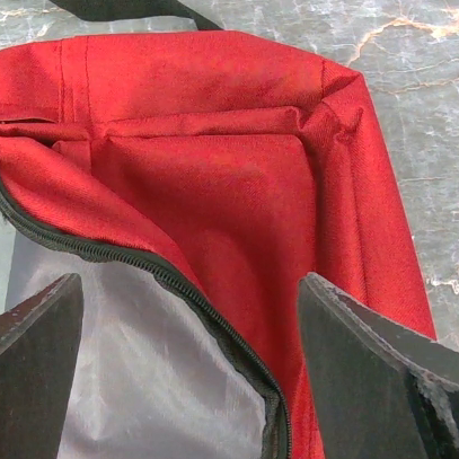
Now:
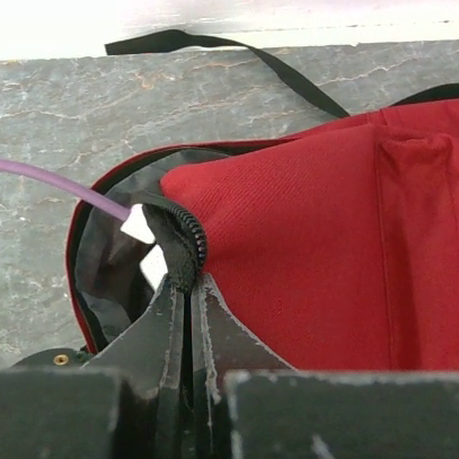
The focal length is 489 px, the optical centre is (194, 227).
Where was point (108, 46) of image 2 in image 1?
out of view
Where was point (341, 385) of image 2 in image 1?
on the gripper
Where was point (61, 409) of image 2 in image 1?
on the gripper
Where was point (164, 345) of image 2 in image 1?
on the gripper
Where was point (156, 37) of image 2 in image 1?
out of view
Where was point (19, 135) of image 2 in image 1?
out of view
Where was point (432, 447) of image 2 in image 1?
on the gripper
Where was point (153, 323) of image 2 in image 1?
on the gripper
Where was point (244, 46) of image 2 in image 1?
out of view
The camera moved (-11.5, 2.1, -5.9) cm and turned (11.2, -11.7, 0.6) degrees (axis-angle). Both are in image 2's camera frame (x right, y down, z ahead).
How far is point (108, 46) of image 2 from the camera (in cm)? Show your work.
Match in image 1: out of view, so can't triangulate
Depth ≈ 52.9 cm
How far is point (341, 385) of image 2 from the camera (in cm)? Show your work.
Match in image 1: it moves with the camera, so can't triangulate
Depth ≈ 3.4 cm
